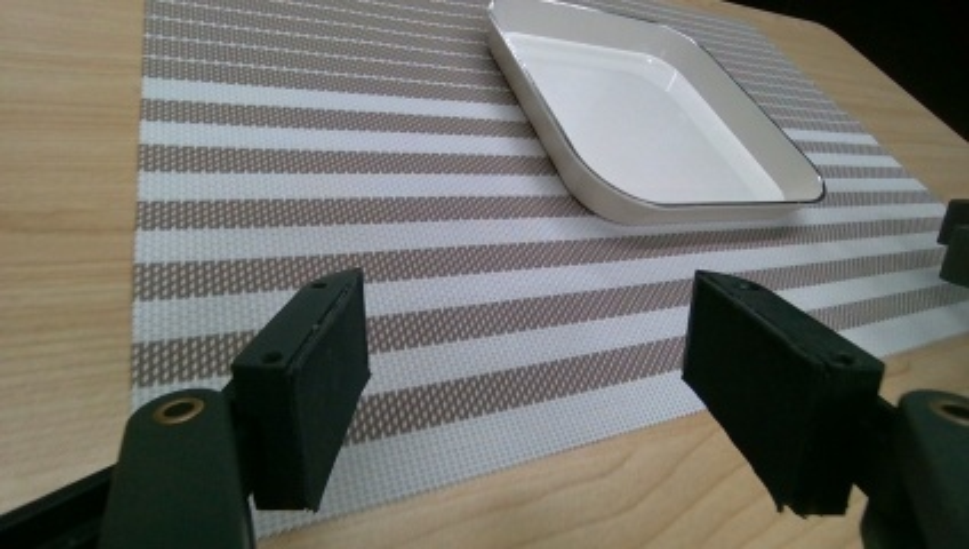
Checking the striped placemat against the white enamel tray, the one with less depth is the striped placemat.
